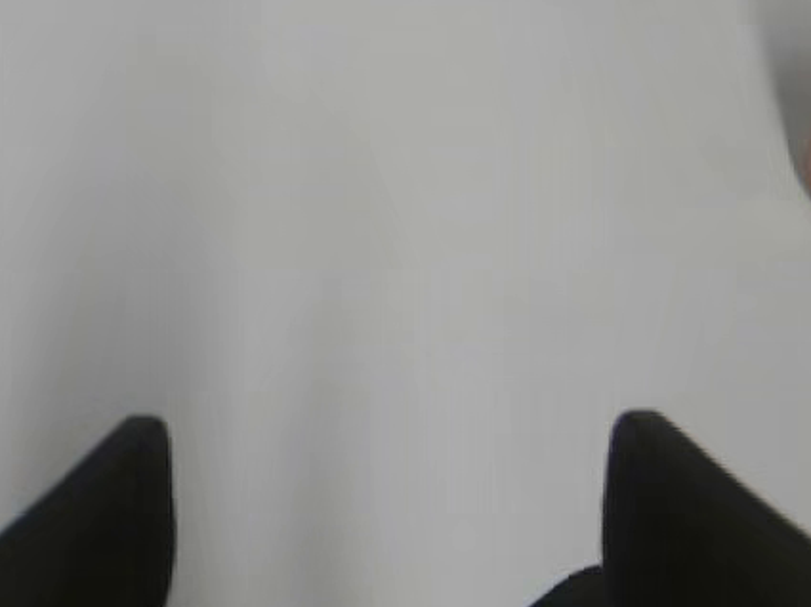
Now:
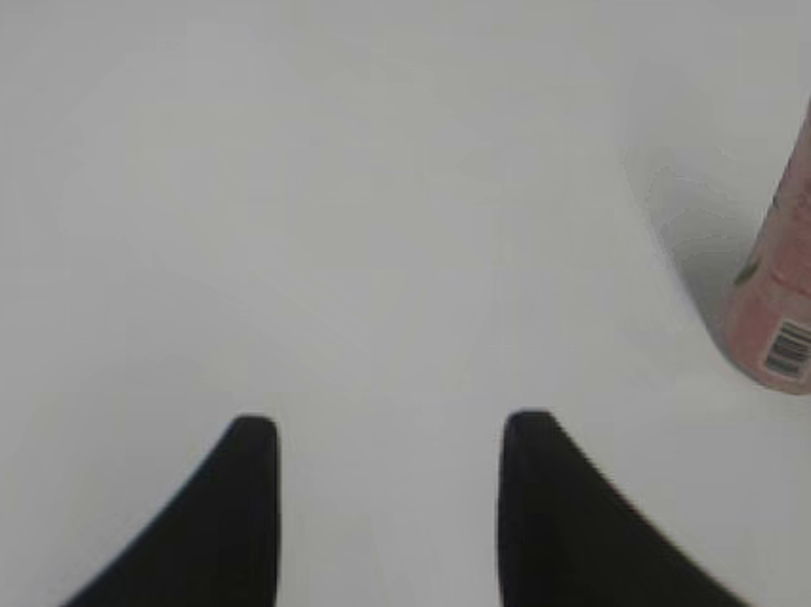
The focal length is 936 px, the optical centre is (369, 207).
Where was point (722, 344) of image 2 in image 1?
[801, 170]
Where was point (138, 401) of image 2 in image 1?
[148, 142]
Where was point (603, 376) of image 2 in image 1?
[665, 189]
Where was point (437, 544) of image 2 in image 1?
[458, 349]
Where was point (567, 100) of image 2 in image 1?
out of view
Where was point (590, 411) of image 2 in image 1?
[643, 227]
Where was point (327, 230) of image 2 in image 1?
out of view
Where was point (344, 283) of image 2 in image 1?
[391, 34]
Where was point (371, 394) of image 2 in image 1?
[406, 172]
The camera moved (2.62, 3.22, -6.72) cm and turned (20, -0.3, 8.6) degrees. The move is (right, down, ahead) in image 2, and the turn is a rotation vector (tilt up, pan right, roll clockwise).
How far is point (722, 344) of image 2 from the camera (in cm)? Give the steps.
Same point in image 1: (801, 170)
Lens distortion: small
Without the rotation = (801, 170) rotated by (-20, 0.3, -8.6) degrees = (837, 436)
Shift in x = 837 - 722 = 115 px
Pixels from centre = 837 - 369 = 468 px
Depth = (focal length * move right - pixels from centre * move ahead) / shift = (936 * 2.62 - 468 * (-6.72)) / 115 = (2452.32 - (-3144.96)) / 115 = 5597.28 / 115 = 48.7 cm
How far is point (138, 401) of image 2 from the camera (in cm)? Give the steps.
Same point in image 1: (148, 142)
Lens distortion: small
Without the rotation = (148, 142) rotated by (-20, 0.3, -8.6) degrees = (161, 510)
Shift in y = 510 - 401 = 109 px
Pixels from centre = 510 - 207 = 303 px
Depth = (focal length * move down - pixels from centre * move ahead) / shift = (936 * 3.22 - 303 * (-6.72)) / 109 = (3013.92 - (-2036.16)) / 109 = 5050.08 / 109 = 46.3 cm
